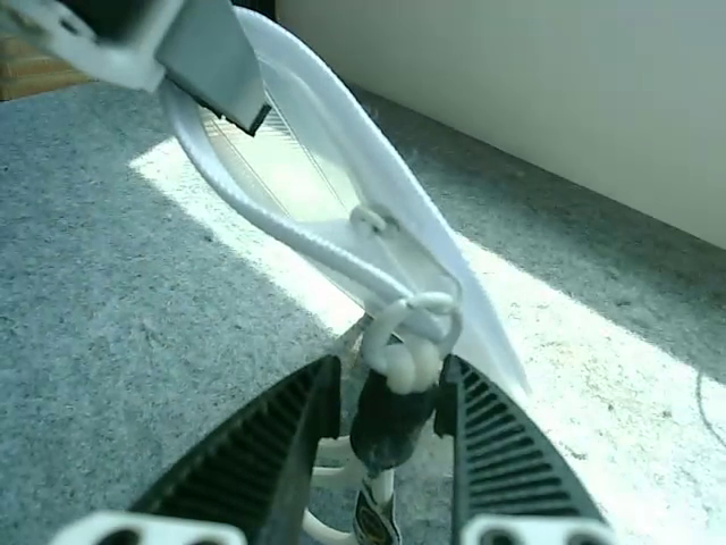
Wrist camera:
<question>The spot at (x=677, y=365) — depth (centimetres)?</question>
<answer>31.6 cm</answer>
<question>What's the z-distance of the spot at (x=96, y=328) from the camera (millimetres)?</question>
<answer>303 mm</answer>
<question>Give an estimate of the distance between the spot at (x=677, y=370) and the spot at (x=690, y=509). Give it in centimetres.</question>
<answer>9.4 cm</answer>
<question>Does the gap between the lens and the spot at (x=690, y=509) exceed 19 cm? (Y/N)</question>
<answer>Y</answer>
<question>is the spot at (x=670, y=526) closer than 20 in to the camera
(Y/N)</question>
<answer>Y</answer>
